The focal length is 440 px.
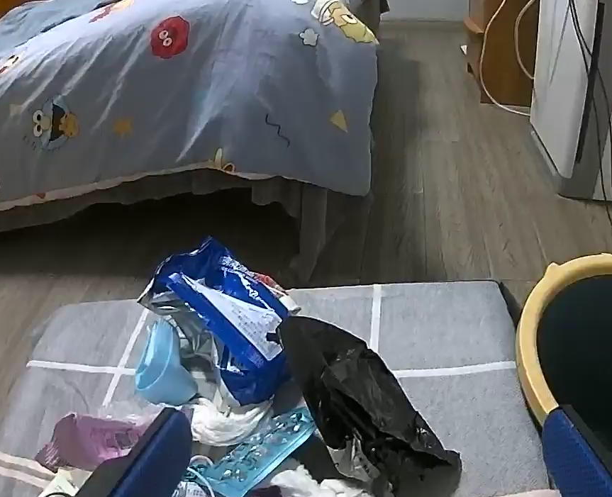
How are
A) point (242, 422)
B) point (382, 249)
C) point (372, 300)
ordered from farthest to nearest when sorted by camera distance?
point (382, 249), point (372, 300), point (242, 422)

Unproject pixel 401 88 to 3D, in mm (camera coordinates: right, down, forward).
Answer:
(360, -647, 1634)

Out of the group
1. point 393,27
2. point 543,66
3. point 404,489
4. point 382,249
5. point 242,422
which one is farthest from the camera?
point 393,27

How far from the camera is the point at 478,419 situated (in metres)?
0.296

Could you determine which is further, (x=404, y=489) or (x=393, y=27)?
(x=393, y=27)

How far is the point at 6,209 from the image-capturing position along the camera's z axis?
99.5 centimetres

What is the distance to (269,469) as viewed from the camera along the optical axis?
0.248 metres

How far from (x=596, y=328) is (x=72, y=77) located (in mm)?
961

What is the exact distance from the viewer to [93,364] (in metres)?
0.408

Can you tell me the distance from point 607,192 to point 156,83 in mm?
1015

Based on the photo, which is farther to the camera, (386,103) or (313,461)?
(386,103)

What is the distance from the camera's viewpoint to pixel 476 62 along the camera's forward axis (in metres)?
1.475

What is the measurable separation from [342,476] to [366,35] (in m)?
0.597

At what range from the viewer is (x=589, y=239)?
791 mm

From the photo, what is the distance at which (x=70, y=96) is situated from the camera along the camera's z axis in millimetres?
751

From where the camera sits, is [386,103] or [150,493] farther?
[386,103]

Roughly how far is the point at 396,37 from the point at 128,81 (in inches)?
89.53

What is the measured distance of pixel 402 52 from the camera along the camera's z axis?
7.157ft

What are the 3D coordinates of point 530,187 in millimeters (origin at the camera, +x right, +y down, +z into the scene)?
(547, -163, 972)

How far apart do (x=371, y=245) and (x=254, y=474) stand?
652mm

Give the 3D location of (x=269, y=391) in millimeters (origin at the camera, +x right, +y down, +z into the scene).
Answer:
(-32, 116, 344)

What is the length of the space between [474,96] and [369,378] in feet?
5.082

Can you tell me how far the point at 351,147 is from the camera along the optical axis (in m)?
0.672
